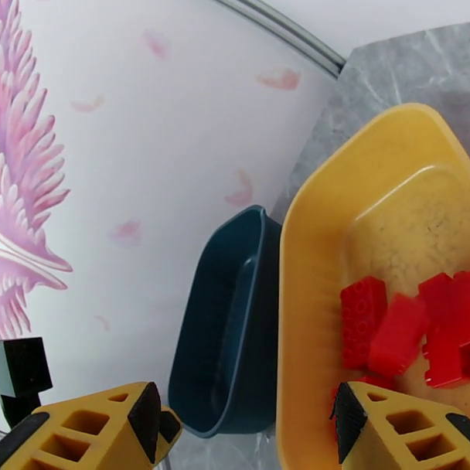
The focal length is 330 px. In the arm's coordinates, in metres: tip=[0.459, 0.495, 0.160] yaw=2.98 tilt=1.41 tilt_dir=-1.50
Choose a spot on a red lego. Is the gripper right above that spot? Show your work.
Red lego: pixel (363, 299)
Where the gripper would land: (438, 414)
Error right in the picture ≈ -0.025 m
Error up in the picture ≈ 0.100 m
Picture right, in the arm's axes = (cos(yaw), sin(yaw)) = (cos(2.98), sin(2.98)) = (-0.987, 0.161)
Picture up, in the arm's axes = (-sin(yaw), cos(yaw)) = (-0.161, -0.987)
Move = error right × picture right + error up × picture up = -0.025 × (-0.987, 0.161) + 0.100 × (-0.161, -0.987) = (0.009, -0.103) m
Target = tip + move = (0.459, 0.495) + (0.009, -0.103) = (0.468, 0.392) m
Distance to move = √(0.009² + (-0.103)²) = 0.103 m
Lined up (within 0.02 m)? 0.103 ≥ 0.02, so no
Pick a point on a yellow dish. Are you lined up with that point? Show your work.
Yellow dish: pixel (397, 209)
Where the gripper would land: (438, 414)
Error right in the picture ≈ 0.025 m (measured in the arm's xy plane; from this camera angle, the point appears left of the landing spot)
Error up in the picture ≈ 0.162 m
Picture right, in the arm's axes = (cos(yaw), sin(yaw)) = (cos(2.98), sin(2.98)) = (-0.987, 0.161)
Picture up, in the arm's axes = (-sin(yaw), cos(yaw)) = (-0.161, -0.987)
Move = error right × picture right + error up × picture up = 0.025 × (-0.987, 0.161) + 0.162 × (-0.161, -0.987) = (-0.051, -0.156) m
Target = tip + move = (0.459, 0.495) + (-0.051, -0.156) = (0.408, 0.339) m
Distance to move = √((-0.051)² + (-0.156)²) = 0.164 m
Lined up (within 0.02 m)? 0.164 ≥ 0.02, so no
